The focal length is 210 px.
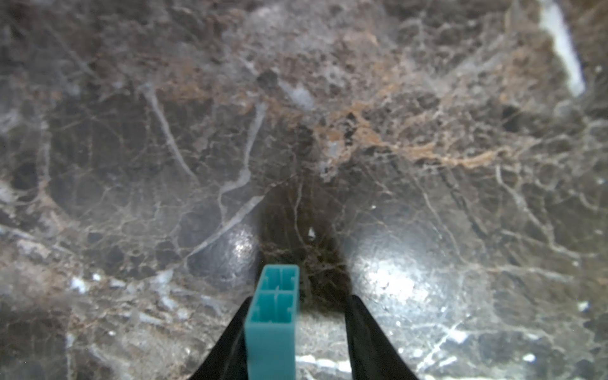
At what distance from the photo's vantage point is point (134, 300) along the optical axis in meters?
0.103

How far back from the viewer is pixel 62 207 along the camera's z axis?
96mm

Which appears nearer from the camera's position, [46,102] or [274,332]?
[274,332]

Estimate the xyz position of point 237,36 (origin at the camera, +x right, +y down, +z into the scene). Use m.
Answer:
(-0.022, -0.051, 0.078)

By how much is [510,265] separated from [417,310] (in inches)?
1.66

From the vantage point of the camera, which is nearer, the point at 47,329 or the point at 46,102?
the point at 46,102

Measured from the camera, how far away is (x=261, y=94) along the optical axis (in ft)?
0.268

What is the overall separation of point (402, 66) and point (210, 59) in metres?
0.071

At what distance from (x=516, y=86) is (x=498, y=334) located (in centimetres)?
9.9

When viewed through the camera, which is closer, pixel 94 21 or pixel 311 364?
pixel 94 21

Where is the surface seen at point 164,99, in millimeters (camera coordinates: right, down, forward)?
(-53, -31, 84)

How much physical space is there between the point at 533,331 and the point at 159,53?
192 mm

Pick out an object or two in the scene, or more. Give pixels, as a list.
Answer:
- teal lego brick (273,316)

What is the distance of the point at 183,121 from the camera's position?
85 millimetres

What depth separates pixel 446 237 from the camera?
8.9 cm

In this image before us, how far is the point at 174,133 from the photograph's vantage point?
8.6cm

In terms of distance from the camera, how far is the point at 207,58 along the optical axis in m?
0.080

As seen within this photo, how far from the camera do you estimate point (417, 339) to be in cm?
9.9
